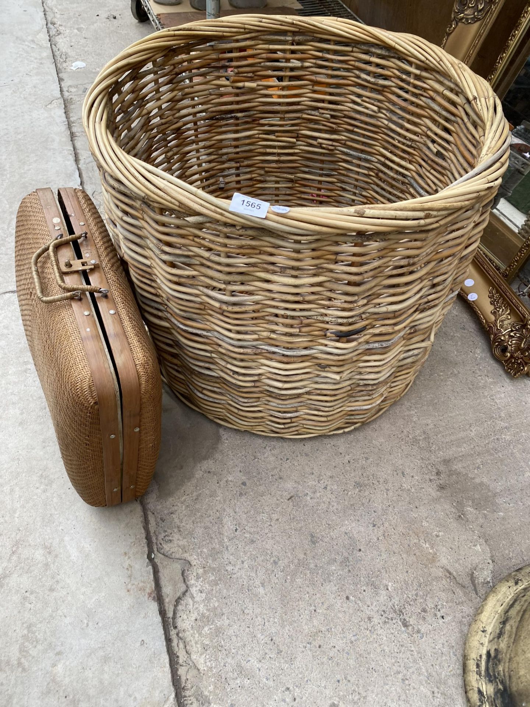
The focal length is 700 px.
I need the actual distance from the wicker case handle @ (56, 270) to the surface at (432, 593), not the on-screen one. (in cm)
72.1
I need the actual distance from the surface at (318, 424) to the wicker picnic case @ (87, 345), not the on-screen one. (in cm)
43.9
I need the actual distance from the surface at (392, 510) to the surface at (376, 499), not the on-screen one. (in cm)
3.2
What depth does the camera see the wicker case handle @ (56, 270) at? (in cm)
94.9
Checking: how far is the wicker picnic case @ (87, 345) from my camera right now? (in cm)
90.3
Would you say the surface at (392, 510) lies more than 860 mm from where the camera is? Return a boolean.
True
